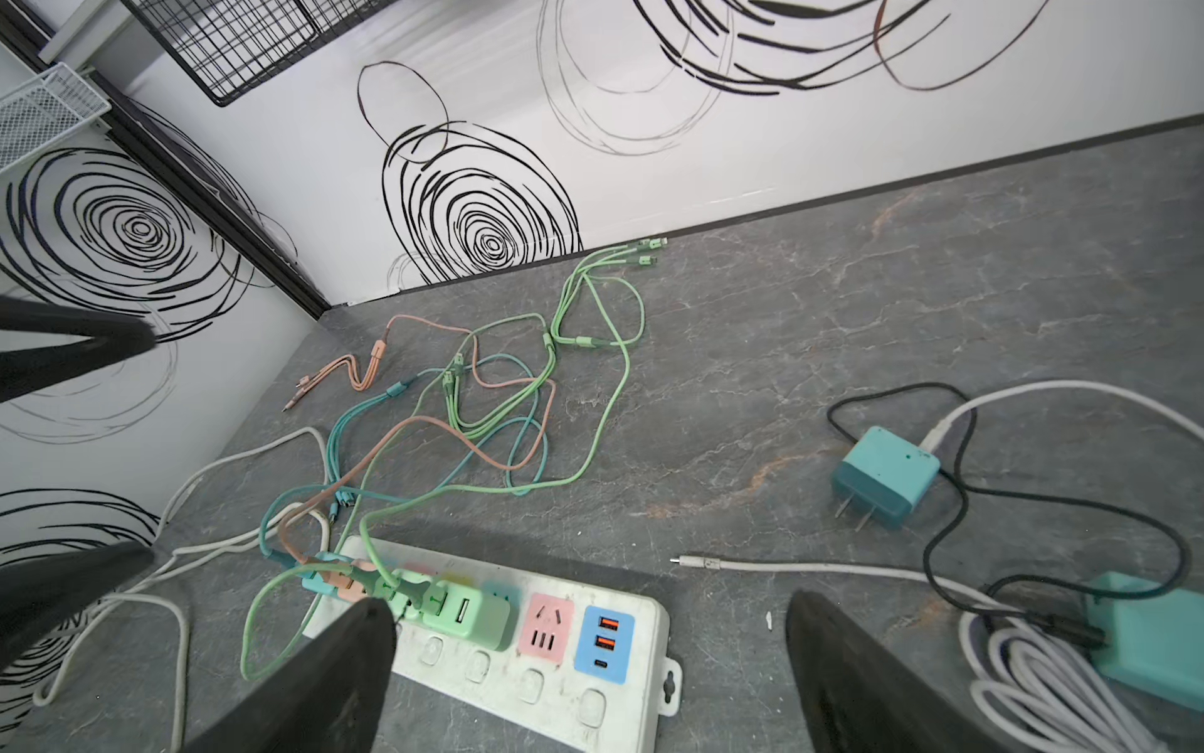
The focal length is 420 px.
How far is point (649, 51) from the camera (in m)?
0.42
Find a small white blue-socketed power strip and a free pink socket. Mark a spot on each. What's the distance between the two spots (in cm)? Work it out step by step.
Small white blue-socketed power strip: at (579, 678), depth ≈ 25.1 cm
Free pink socket: at (549, 613), depth ≈ 28.0 cm
Difference across the image ≈ 2.9 cm
Depth difference = 28.0 − 25.1 = 2.9 cm
Distance = √(difference across the image² + depth difference²) = √(2.9² + 2.9²) = 4.1 cm
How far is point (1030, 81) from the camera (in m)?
0.37
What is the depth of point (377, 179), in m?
0.62
